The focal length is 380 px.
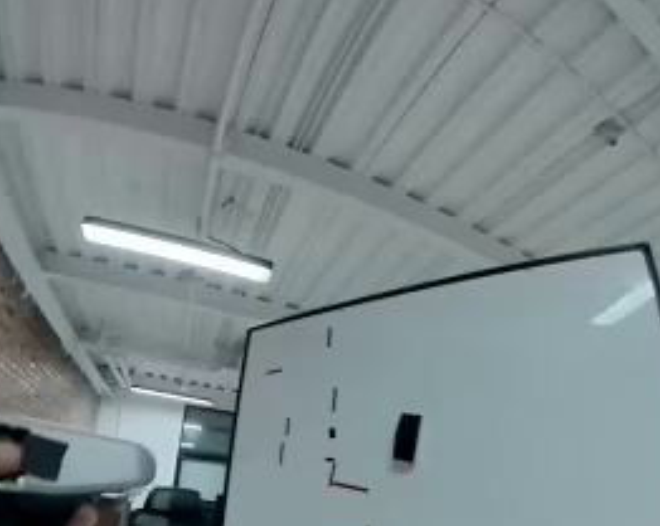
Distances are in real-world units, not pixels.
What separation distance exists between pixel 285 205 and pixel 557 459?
2.33 metres

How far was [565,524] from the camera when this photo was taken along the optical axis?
505 mm

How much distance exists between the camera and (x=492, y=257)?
2.56 m

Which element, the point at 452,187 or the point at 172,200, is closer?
the point at 452,187

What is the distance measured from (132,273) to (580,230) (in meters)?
3.66

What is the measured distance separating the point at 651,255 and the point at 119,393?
502.6cm

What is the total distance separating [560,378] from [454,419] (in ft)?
0.81

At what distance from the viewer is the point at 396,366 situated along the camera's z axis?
3.009ft

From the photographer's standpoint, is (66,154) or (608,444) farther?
(66,154)

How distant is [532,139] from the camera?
199.2 centimetres

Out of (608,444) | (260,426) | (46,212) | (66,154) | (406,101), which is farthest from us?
(46,212)

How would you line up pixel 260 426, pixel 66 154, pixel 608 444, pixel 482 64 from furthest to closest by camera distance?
pixel 66 154
pixel 482 64
pixel 260 426
pixel 608 444

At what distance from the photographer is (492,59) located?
1.69 meters

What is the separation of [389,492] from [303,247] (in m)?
2.40

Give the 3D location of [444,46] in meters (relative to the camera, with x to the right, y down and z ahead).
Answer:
(0.482, -0.998, 1.688)

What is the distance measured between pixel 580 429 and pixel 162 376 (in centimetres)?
463.1

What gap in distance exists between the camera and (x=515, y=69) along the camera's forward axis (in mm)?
1701

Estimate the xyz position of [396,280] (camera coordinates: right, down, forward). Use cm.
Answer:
(56.8, 13.8, 327.8)

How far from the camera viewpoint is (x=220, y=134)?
6.250 feet

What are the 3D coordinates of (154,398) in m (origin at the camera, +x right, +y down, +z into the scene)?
(-2.195, 1.547, 4.283)

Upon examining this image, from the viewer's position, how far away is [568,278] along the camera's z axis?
80.2 cm

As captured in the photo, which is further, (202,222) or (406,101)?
(202,222)

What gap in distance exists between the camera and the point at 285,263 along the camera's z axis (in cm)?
320.2
